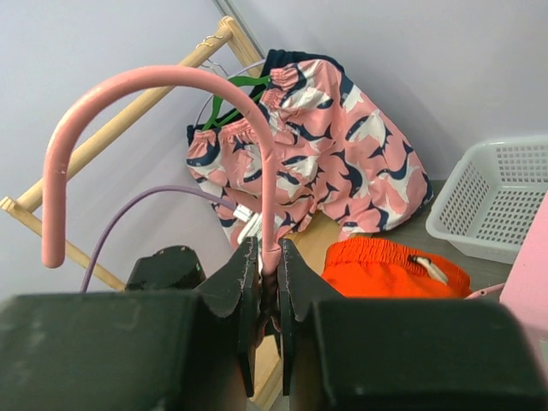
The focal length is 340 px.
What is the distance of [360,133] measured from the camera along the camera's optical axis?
0.700 m

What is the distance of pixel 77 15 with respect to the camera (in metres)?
0.666

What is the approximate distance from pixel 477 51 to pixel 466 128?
171 millimetres

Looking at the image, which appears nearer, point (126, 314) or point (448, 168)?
point (126, 314)

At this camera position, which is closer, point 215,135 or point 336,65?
point 336,65

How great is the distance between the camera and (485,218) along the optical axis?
0.683 metres

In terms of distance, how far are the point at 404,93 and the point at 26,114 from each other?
0.766 meters

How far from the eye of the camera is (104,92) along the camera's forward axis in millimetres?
84

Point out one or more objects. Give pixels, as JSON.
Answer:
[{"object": "rigid hanger", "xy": [145, 79]}]

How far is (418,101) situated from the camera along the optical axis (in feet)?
2.375

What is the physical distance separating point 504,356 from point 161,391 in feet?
0.105

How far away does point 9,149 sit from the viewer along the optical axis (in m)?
0.621

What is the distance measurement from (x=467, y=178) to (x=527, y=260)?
0.597 m

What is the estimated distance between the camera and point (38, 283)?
2.190ft

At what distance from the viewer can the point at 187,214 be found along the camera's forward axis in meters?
0.837

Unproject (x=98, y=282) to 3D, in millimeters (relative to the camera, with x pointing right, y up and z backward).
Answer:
(-390, -171, -732)

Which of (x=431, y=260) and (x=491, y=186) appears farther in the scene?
(x=491, y=186)

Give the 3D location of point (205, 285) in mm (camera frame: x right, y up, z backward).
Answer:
(-19, -22, -91)
